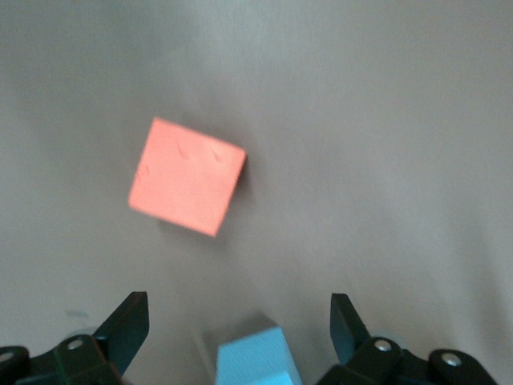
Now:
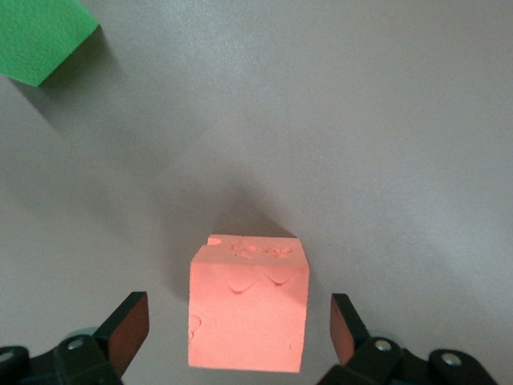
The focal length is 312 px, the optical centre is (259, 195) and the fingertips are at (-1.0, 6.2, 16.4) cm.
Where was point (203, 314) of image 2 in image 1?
[152, 163]
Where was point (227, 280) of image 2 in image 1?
[178, 139]
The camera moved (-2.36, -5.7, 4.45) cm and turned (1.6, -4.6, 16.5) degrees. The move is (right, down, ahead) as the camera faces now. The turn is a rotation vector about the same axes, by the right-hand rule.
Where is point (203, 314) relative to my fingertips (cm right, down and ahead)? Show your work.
In image 1: (152, 163)
Lens distortion: small
Corrected for the turn = (152, 163) rotated by (-1.6, 4.6, -16.5) degrees = (176, 200)
Shift in y = 200 - 314 = -114 px
Pixels from centre = 200 - 195 = 5 px
Depth = (focal length · move down - pixels from centre · move ahead) / shift = (312 · (-5.7) - 5 · 4.45) / (-114) = (-1778.4 - 22.25) / (-114) = -1800.65 / (-114) = 15.8 cm
Right of the camera = (x - centre x) · depth / focal length = (203 - 259) · 15.8 / 312 = -2.8 cm
Down from the camera = (y - centre y) · depth / focal length = (314 - 195) · 15.8 / 312 = 6.0 cm
Offset = (right, down, depth) - fingertips = (-2.8, 6.0, 15.8) - (-1.0, 6.2, 16.4) = (-1.8, -0.2, -0.6) cm
Between the fingers? yes
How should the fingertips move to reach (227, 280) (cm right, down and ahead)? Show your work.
In image 1: (178, 139)
Lens distortion: small
Corrected for the turn = (178, 139) rotated by (-1.6, 4.6, -16.5) degrees = (193, 170)
Shift in y = 170 - 280 = -110 px
Pixels from centre = 170 - 195 = -25 px
Depth = (focal length · move down - pixels from centre · move ahead) / shift = (312 · (-5.7) - (-25) · 4.45) / (-110) = (-1778.4 - (-111.25)) / (-110) = -1667.15 / (-110) = 15.2 cm
Right of the camera = (x - centre x) · depth / focal length = (227 - 259) · 15.2 / 312 = -1.6 cm
Down from the camera = (y - centre y) · depth / focal length = (280 - 195) · 15.2 / 312 = 4.1 cm
Offset = (right, down, depth) - fingertips = (-1.6, 4.1, 15.2) - (-1.0, 6.2, 16.4) = (-0.6, -2.1, -1.2) cm
Between the fingers? no
